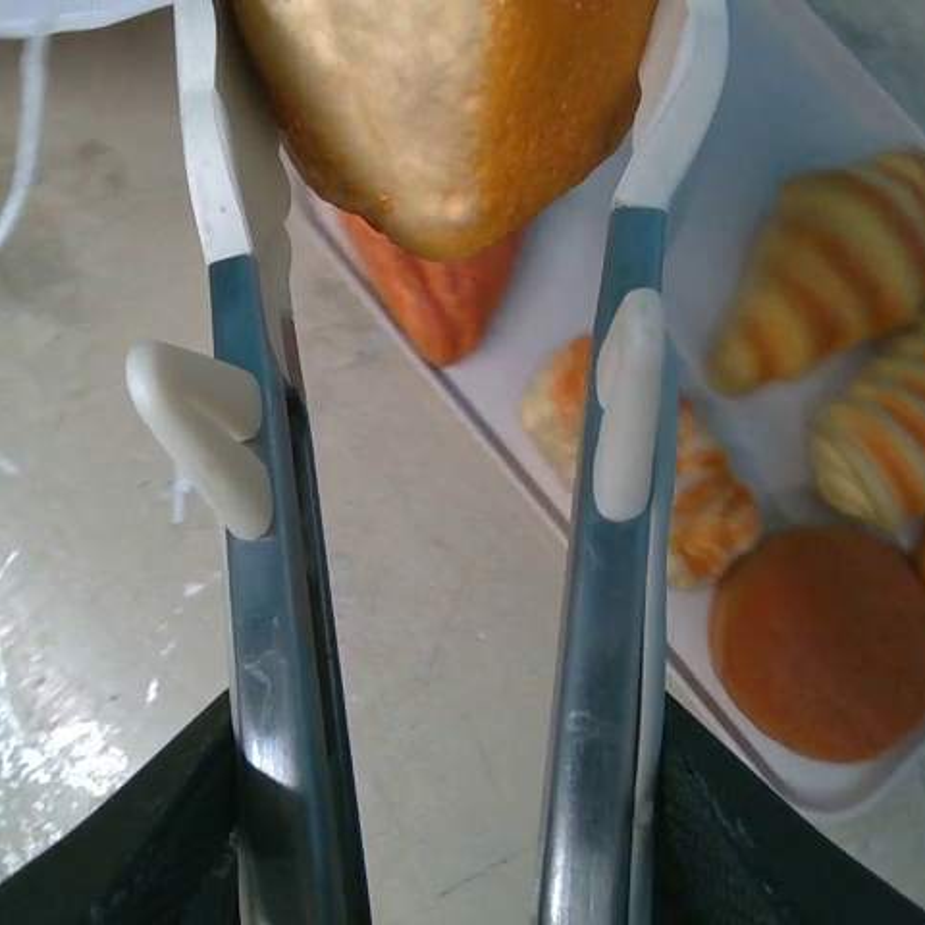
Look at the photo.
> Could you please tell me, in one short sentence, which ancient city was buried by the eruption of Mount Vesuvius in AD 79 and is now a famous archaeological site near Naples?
The city was Pompeii.
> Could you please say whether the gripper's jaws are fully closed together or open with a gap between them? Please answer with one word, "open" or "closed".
Open
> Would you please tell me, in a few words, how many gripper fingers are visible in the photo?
Two gripper fingers
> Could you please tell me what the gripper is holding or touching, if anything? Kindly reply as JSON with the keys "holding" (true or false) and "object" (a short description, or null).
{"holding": true, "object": "golden-brown bread roll"}
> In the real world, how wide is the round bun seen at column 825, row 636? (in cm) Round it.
9 cm
